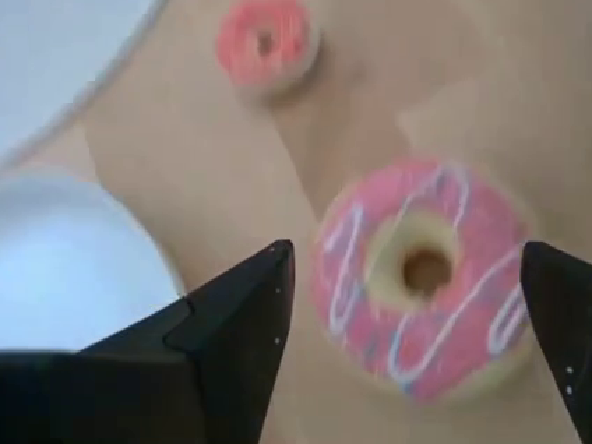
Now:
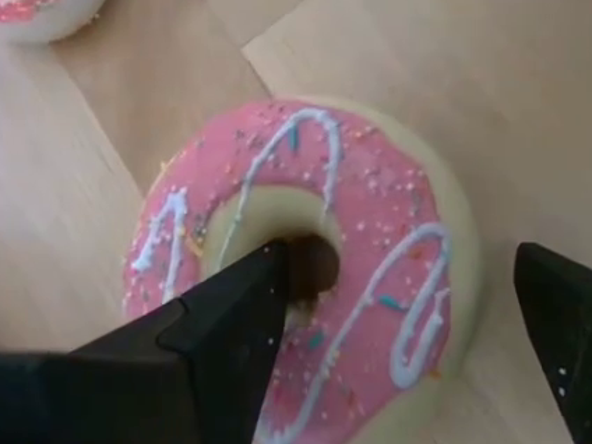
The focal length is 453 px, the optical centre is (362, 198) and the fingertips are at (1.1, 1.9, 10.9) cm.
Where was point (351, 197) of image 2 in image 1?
[471, 227]
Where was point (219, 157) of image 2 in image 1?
[388, 189]
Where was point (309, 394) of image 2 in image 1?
[429, 351]
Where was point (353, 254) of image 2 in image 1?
[469, 263]
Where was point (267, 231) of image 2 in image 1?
[410, 241]
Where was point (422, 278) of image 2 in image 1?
[514, 285]
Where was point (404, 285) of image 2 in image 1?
[501, 287]
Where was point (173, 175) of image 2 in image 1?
[355, 195]
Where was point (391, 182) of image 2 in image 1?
[499, 220]
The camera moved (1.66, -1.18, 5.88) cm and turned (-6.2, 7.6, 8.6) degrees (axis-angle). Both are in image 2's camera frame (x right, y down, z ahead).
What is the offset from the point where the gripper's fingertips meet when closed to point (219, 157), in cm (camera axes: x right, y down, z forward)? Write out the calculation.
Match in image 1: (388, 189)
Lens distortion: small
Without the rotation = (388, 189) rotated by (6.2, -7.6, -8.6) degrees = (323, 140)
Parallax in x = 323 - 219 = 104 px
Pixels from centre = 323 - 362 = -39 px
Depth = (focal length * move right - pixels from centre * move ahead) / parallax = (453 * 1.66 - (-39) * 5.88) / 104 = (751.98 - (-229.32)) / 104 = 981.3 / 104 = 9.4 cm
Right of the camera = (x - centre x) * depth / focal length = (219 - 362) * 9.4 / 453 = -3.0 cm
Down from the camera = (y - centre y) * depth / focal length = (157 - 198) * 9.4 / 453 = -0.9 cm
From the fingertips = (right, down, depth) - fingertips = (-3.0, -0.9, 9.4) - (1.1, 1.9, 10.9) = (-4.1, -2.8, -1.5) cm
Is that point where the fingertips would close? no
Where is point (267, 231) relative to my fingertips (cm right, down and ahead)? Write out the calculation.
Match in image 1: (410, 241)
Lens distortion: small
Without the rotation = (410, 241) rotated by (6.2, -7.6, -8.6) degrees = (352, 189)
Parallax in x = 352 - 267 = 85 px
Pixels from centre = 352 - 362 = -10 px
Depth = (focal length * move right - pixels from centre * move ahead) / parallax = (453 * 1.66 - (-10) * 5.88) / 85 = (751.98 - (-58.8)) / 85 = 810.78 / 85 = 9.5 cm
Right of the camera = (x - centre x) * depth / focal length = (267 - 362) * 9.5 / 453 = -2.0 cm
Down from the camera = (y - centre y) * depth / focal length = (231 - 198) * 9.5 / 453 = 0.7 cm
From the fingertips = (right, down, depth) - fingertips = (-2.0, 0.7, 9.5) - (1.1, 1.9, 10.9) = (-3.1, -1.2, -1.4) cm
Is that point where the fingertips would close? maybe
